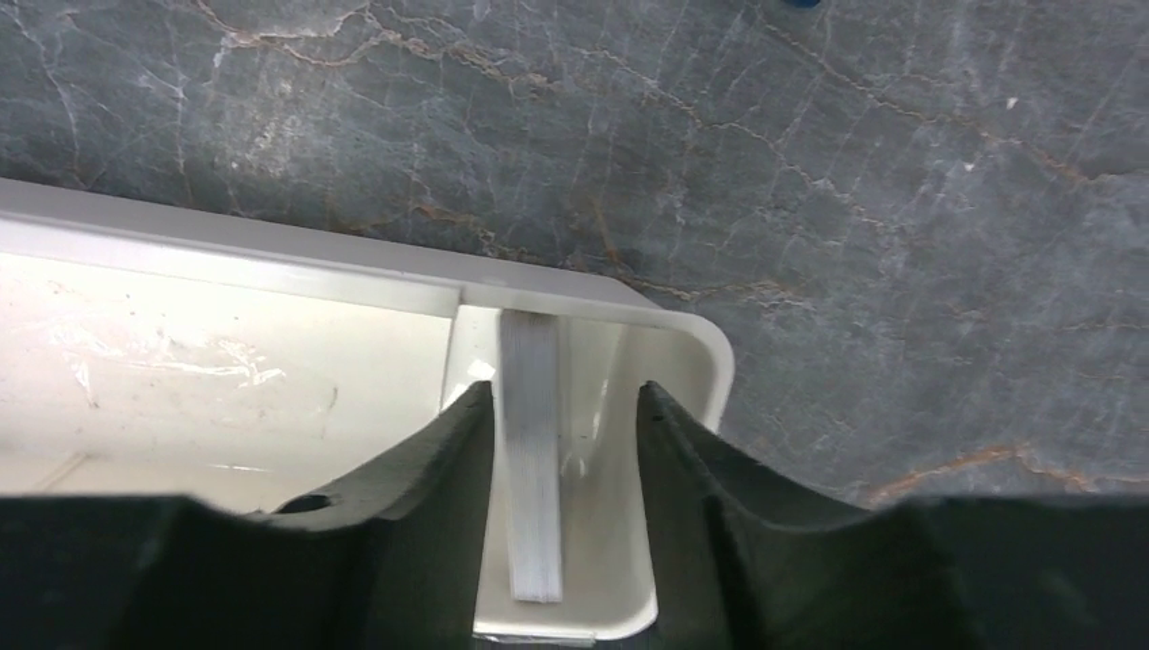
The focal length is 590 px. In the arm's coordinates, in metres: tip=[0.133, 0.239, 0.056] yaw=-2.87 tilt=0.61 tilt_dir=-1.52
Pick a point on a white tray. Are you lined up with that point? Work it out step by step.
White tray: pixel (233, 351)
Spot straight below the gripper: (544, 332)
Error right in the picture ≈ -0.098 m
Error up in the picture ≈ -0.001 m
Picture right, in the arm's axes = (cos(yaw), sin(yaw)) = (cos(-2.87), sin(-2.87)) = (-0.963, -0.268)
Picture up, in the arm's axes = (-sin(yaw), cos(yaw)) = (0.268, -0.963)
Move = error right · picture right + error up · picture up = -0.098 · (-0.963, -0.268) + (-0.001) · (0.268, -0.963) = (0.094, 0.027) m
Goal = tip + move = (0.133, 0.239) + (0.094, 0.027) = (0.227, 0.266) m
Distance to move = √(0.094² + 0.027²) = 0.098 m
Lined up (within 0.02 m)? 0.098 ≥ 0.02, so no
